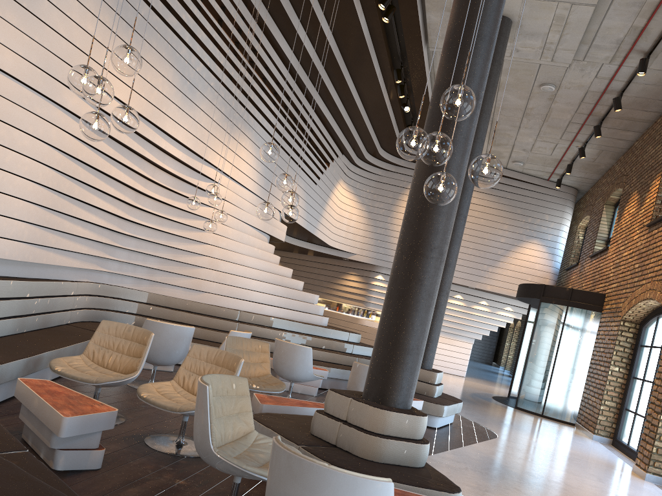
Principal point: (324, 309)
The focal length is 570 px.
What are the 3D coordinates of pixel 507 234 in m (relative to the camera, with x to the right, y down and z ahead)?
(5.26, -2.15, 16.34)

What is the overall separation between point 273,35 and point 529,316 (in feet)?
31.0

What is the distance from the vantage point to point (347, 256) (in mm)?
16337

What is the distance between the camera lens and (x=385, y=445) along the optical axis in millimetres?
3853

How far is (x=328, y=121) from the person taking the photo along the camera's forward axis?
41.2ft

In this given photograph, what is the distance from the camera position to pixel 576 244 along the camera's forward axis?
16.7 m

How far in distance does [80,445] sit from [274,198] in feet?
25.6

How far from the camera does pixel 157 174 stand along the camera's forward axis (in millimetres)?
7179

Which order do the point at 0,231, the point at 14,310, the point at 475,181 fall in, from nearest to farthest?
1. the point at 475,181
2. the point at 0,231
3. the point at 14,310

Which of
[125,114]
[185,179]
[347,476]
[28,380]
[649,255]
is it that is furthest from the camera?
[649,255]

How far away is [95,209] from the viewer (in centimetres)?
638

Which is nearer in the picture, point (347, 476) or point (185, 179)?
point (347, 476)

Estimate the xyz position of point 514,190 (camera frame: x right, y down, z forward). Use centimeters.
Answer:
(542, -341, 1625)

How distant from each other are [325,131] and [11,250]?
9.17 meters

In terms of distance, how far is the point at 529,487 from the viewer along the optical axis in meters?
5.64

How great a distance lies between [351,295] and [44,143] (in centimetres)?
1278

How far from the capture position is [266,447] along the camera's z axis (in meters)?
3.52

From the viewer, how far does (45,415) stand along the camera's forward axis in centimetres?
343

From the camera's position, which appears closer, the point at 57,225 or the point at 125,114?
the point at 125,114

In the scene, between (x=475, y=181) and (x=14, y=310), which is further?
(x=14, y=310)

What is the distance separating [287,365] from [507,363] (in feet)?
73.4

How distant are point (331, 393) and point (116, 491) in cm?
161

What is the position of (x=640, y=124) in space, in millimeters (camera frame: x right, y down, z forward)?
(6222, -3653, 11225)
